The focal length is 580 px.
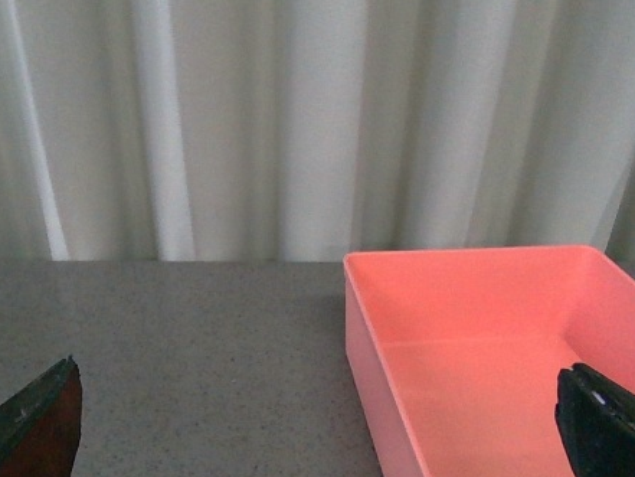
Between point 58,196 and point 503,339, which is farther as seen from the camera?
point 58,196

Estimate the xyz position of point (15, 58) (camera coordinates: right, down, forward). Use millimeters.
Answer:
(-310, -185, 561)

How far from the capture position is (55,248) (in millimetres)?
687

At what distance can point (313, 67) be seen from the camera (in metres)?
0.608

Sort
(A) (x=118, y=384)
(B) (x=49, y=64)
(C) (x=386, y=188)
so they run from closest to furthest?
(A) (x=118, y=384) < (B) (x=49, y=64) < (C) (x=386, y=188)

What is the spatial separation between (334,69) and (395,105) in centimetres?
10.4

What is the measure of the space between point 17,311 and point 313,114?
1.269ft

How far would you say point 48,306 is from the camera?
1.973 feet

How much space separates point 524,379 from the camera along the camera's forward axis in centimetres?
53.5

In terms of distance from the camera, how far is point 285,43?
24.18 inches

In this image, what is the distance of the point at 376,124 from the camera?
2.198ft

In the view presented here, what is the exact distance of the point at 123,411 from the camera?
1.557ft

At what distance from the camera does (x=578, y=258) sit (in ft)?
1.853

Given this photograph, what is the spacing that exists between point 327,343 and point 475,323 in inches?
5.78

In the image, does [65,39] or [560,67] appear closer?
[65,39]

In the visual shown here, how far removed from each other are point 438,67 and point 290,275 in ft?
0.934

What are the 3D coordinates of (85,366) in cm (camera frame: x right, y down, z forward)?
(-21.9, 12.1, 52.1)

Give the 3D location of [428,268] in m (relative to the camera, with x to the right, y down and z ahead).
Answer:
(0.101, 0.028, 0.540)

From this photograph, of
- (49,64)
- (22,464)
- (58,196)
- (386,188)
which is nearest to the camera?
(22,464)

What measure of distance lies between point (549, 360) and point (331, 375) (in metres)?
0.208

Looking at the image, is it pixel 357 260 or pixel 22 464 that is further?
pixel 357 260

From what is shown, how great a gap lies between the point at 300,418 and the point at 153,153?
348mm

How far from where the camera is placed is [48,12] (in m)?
0.549
